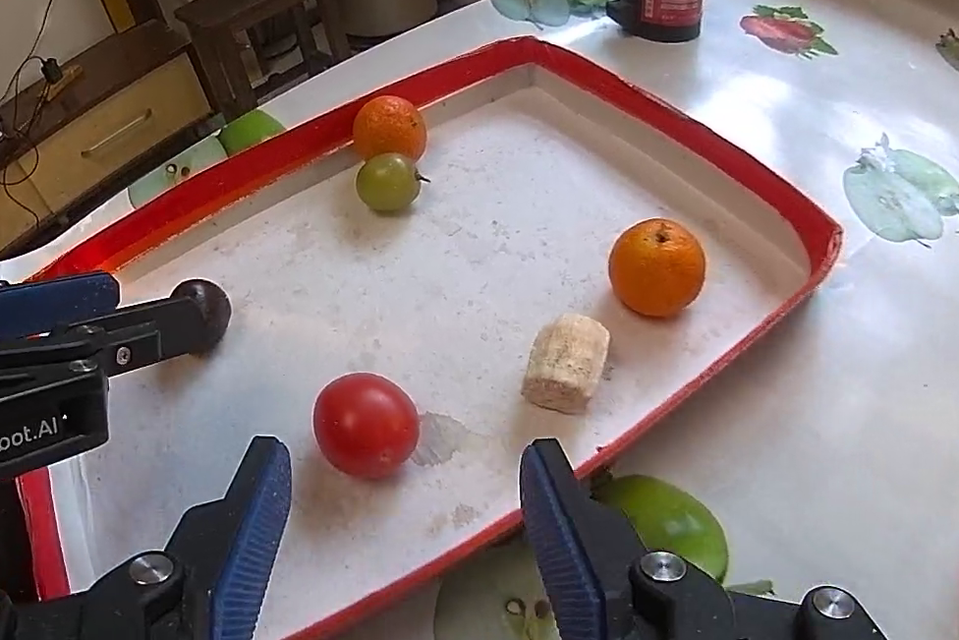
Question: In a coordinate system for this image where y increases upward, would the orange near (655,261) get a lower y value than the red tomato near (366,420)?
Answer: no

Question: Compared with the red tomato near (366,420), does the orange near (655,261) have more room between it and the photo's top edge?
Answer: no

Question: If a cursor moved straight across the picture from left to right, would it pass the red tomato near (366,420) before the orange near (655,261)?
Answer: yes

Question: Taking horizontal pixel position as a number rising toward the right, does the red tomato near (366,420) score higher than the orange near (655,261)?
Answer: no

